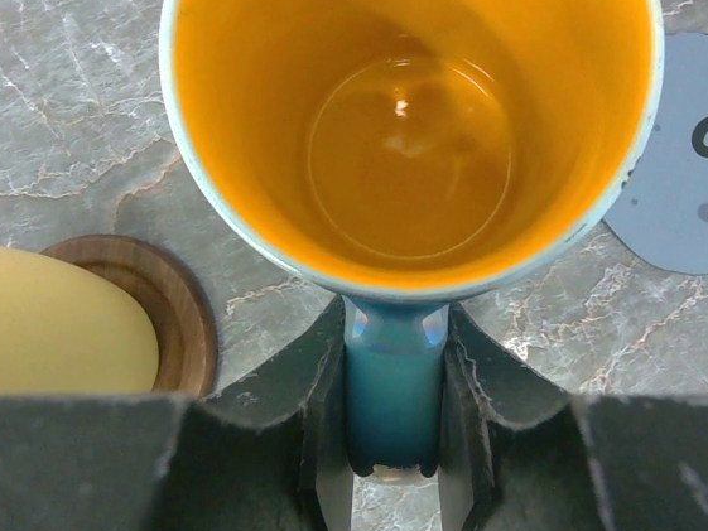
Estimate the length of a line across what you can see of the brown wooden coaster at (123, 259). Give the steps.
Real size ≈ 7.2 cm
Opposite edges: (95, 235), (214, 382)
Size in pixels = √((214 - 95)² + (382 - 235)²) = 189 px
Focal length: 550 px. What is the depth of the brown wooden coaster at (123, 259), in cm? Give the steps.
Depth = focal length · real size / size in pixels = 550 · 7.2 / 189 = 21.0 cm
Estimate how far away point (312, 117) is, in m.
0.137
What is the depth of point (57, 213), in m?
0.214
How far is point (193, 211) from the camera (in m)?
0.211
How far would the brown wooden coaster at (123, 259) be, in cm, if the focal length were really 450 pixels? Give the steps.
Depth = focal length · real size / size in pixels = 450 · 7.2 / 189 = 17.1 cm
